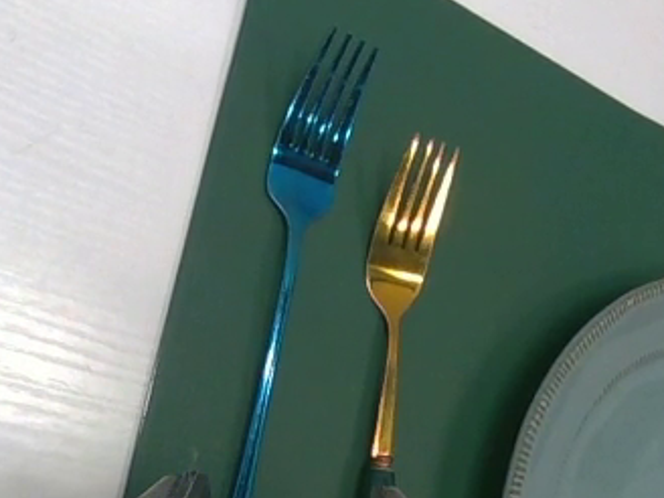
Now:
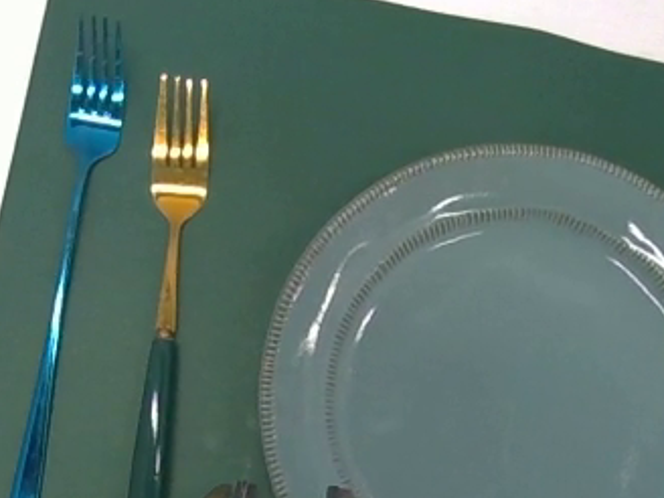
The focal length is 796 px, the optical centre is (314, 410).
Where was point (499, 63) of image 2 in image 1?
out of view
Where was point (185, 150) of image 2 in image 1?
[413, 227]
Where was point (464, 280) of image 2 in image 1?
[652, 412]
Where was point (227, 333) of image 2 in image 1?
[436, 458]
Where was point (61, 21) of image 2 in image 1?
[264, 13]
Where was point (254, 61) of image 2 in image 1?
[473, 124]
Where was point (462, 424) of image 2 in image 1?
out of view
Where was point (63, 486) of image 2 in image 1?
out of view
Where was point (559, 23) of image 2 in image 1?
out of view
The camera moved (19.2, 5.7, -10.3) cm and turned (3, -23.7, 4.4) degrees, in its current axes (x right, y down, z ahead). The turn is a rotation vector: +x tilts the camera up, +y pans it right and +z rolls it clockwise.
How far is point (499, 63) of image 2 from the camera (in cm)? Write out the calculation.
Match in image 1: out of view, so can't triangulate
Estimated depth ≈ 36.2 cm
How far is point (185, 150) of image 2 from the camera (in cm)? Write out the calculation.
Match in image 1: (413, 227)
Lens distortion: small
Without the rotation = (413, 227) rotated by (-3, 23.7, -4.4) degrees = (768, 225)
Disparity in x = 768 − 185 = 583 px
Pixels from centre = 768 − 314 = 454 px
Depth = (focal length × move right − pixels from centre × move ahead) ÷ disparity = (796 × 19.2 − 454 × (-10.3)) ÷ 583 = (15283.2 − (-4676.2)) ÷ 583 = 19959.4 ÷ 583 = 34.2 cm
